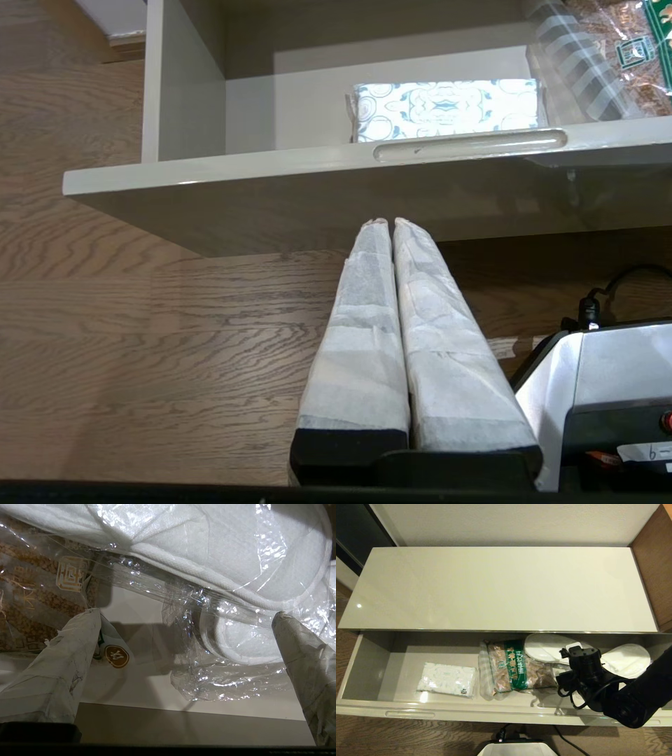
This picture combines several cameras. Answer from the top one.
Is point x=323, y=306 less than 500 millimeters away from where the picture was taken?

no

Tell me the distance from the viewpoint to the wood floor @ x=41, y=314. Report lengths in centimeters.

98.5

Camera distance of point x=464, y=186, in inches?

13.4

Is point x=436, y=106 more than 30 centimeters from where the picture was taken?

yes

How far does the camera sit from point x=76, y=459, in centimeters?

91.3

